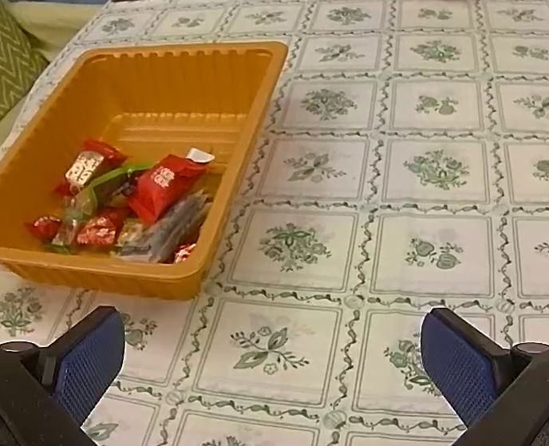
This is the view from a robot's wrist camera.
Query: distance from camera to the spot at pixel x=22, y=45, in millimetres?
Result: roughly 1327 mm
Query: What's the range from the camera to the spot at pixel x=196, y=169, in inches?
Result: roughly 17.9 in
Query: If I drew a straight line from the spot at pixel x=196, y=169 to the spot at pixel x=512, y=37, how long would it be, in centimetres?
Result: roughly 37.8 cm
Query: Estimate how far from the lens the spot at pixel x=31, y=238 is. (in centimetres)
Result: roughly 47.6 cm
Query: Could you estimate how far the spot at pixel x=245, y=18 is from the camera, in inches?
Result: roughly 27.6 in
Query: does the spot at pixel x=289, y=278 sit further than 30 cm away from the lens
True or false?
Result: true
